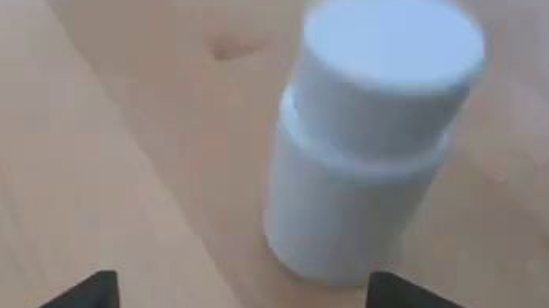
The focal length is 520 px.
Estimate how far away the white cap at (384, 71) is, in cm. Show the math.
Physical span: about 3.7 cm
Edge pixels: (299, 54), (469, 89)
Apparent span = sqrt((469 - 299)^2 + (89 - 54)^2) = 174 px
Distance from the camera = focal length * physical span / apparent span = 520 * 3.7 / 174 = 11.1 cm
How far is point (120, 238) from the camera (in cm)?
18.1
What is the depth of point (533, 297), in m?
0.158
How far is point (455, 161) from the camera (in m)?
0.196
